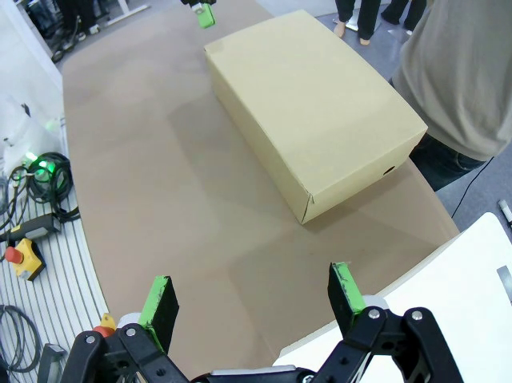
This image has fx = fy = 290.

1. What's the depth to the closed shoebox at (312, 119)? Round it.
It's roughly 15 inches from the lens.
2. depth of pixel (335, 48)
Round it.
About 17 inches from the camera.
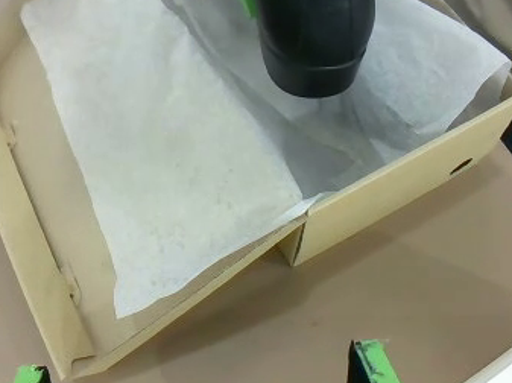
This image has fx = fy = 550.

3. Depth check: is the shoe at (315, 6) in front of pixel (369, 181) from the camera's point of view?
Yes.
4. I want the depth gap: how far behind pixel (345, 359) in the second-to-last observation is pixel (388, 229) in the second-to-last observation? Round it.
Something like 14 inches.
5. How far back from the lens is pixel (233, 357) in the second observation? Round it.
The camera is 17 inches from pixel (233, 357) in the second observation.
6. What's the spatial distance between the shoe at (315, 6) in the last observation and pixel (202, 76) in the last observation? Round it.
Close to 5 inches.
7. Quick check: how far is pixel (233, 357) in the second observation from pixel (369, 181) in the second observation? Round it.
Approximately 7 inches.
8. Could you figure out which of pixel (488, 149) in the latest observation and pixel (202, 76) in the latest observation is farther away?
Probably pixel (488, 149) in the latest observation.
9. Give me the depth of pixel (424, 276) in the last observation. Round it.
Maybe 18 inches.
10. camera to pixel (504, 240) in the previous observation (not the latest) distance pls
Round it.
Roughly 11 inches from the viewpoint.
